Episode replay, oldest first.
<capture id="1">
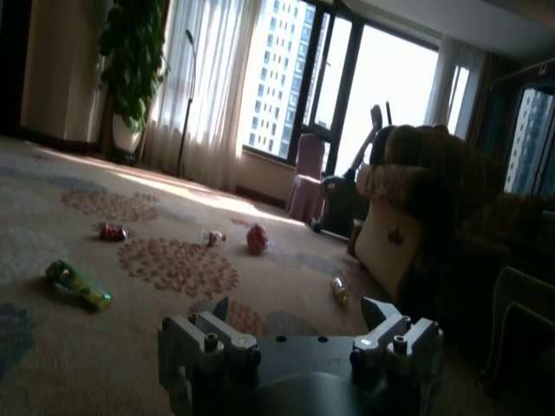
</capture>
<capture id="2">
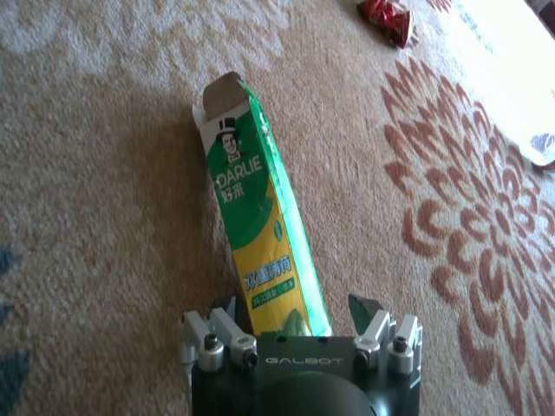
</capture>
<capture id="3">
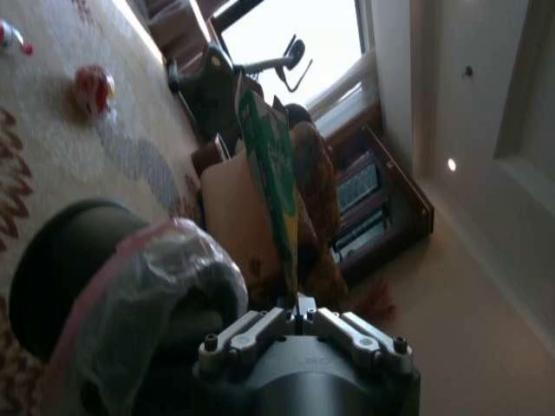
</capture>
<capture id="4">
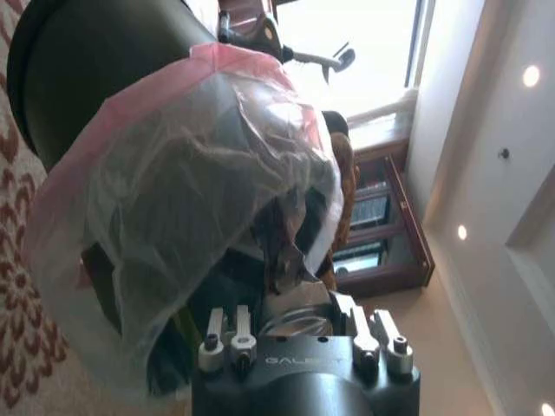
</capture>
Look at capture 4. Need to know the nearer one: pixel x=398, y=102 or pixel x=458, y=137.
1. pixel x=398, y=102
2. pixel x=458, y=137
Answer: 2.
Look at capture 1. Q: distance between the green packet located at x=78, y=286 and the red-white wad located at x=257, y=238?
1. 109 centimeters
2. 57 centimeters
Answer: 1.
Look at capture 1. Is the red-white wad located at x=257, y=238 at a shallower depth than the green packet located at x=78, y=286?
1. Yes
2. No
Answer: 2.
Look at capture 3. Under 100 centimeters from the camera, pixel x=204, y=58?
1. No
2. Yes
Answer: 1.
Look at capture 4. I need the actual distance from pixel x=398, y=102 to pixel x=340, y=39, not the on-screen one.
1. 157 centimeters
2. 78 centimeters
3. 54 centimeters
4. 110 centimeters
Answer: 4.
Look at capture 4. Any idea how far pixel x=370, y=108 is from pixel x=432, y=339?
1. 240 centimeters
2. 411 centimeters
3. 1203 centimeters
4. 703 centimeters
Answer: 1.
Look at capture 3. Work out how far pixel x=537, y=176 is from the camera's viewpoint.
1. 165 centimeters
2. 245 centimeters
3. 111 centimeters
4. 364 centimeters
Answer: 2.
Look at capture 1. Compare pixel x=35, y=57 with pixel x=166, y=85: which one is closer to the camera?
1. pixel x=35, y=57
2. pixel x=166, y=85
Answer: 1.
